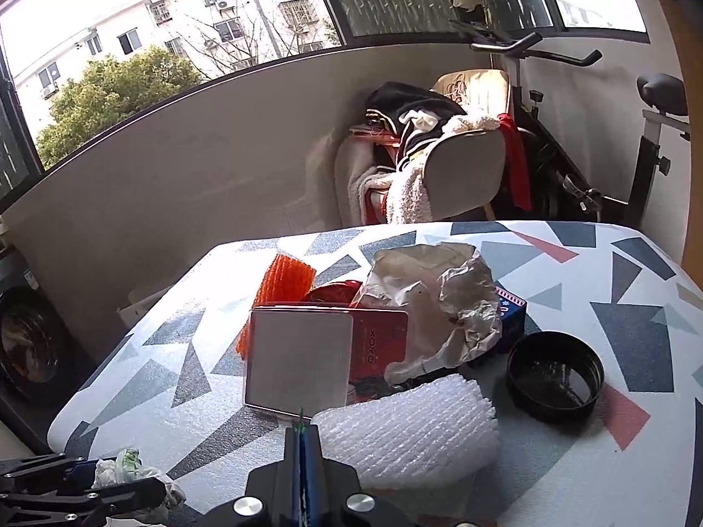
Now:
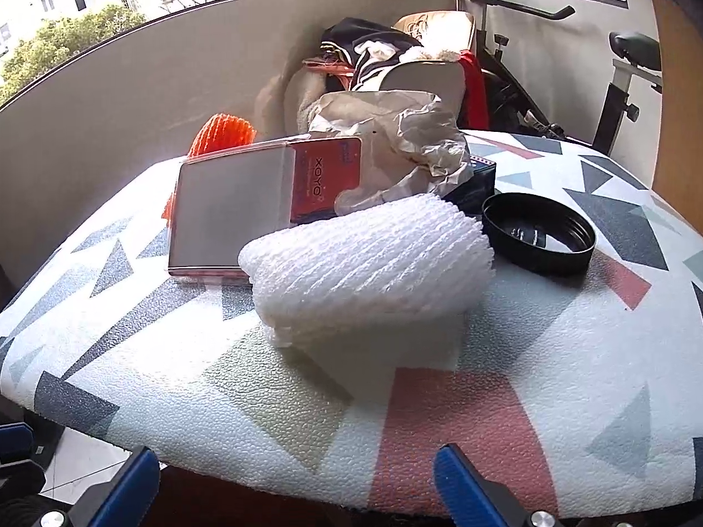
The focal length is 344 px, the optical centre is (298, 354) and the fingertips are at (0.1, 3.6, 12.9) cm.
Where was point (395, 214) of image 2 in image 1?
[427, 408]
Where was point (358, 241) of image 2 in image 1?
[397, 436]
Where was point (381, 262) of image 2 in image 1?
[412, 455]
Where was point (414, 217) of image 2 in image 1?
[441, 413]
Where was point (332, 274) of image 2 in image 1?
[378, 465]
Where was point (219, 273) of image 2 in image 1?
[289, 415]
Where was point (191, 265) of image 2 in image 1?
[266, 407]
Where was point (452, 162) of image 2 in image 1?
[484, 327]
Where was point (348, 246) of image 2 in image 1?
[390, 440]
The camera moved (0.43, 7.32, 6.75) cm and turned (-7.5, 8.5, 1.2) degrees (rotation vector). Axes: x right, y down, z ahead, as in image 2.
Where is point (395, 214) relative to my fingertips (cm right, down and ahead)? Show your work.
Same point in image 1: (427, 408)
Lens distortion: too large to triangulate
Depth by eye ≈ 15.5 cm
Right of the camera ≈ 4.8 cm
Down from the camera ≈ -6.9 cm
Offset = (right, down, depth) - fingertips = (4.8, -6.9, 15.5) - (0.1, 3.6, 12.9) = (4.7, -10.5, 2.6) cm
Between the fingers? no
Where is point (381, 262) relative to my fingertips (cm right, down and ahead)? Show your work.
Same point in image 1: (412, 455)
Lens distortion: too large to triangulate
Depth by eye ≈ 14.0 cm
Right of the camera ≈ 3.6 cm
Down from the camera ≈ -3.9 cm
Offset = (right, down, depth) - fingertips = (3.6, -3.9, 14.0) - (0.1, 3.6, 12.9) = (3.5, -7.5, 1.1) cm
Between the fingers? no
